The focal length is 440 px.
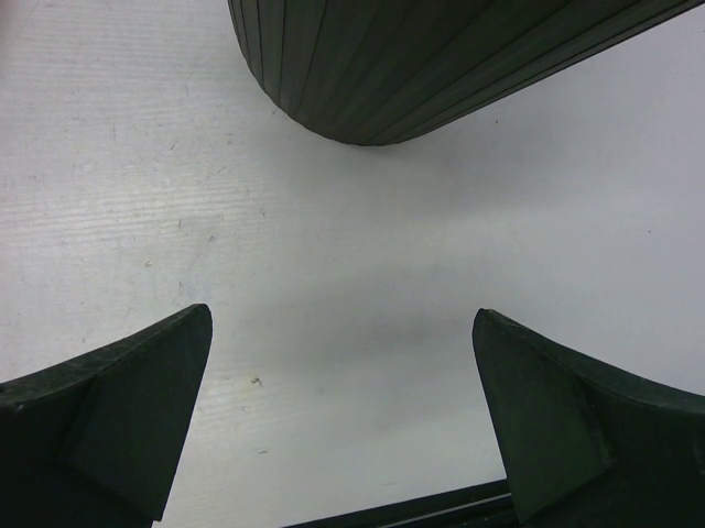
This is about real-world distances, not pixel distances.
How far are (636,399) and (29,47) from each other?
34.8cm

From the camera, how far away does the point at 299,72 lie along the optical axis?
20.9 cm

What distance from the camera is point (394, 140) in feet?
0.963

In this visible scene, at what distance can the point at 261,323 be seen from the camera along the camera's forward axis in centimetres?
29.7

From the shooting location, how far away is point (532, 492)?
103 millimetres

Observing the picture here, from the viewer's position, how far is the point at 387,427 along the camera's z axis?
0.318m

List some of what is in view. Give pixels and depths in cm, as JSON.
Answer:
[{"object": "black bin", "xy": [441, 56], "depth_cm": 14.3}]

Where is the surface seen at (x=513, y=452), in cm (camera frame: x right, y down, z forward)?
(4.4, 5.1, 11.5)

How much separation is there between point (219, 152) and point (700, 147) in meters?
0.404

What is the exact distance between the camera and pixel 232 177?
29.2 cm

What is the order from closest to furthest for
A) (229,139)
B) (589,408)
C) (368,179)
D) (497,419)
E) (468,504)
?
(589,408), (497,419), (229,139), (368,179), (468,504)

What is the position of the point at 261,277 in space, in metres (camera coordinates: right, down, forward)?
(-0.060, 0.010, 0.297)

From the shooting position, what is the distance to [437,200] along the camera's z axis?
32.4 cm

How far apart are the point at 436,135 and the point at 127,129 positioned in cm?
21.3

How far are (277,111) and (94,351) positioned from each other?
0.235 meters

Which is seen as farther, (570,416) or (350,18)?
(350,18)

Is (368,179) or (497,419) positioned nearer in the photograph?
(497,419)

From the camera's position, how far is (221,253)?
0.291 m
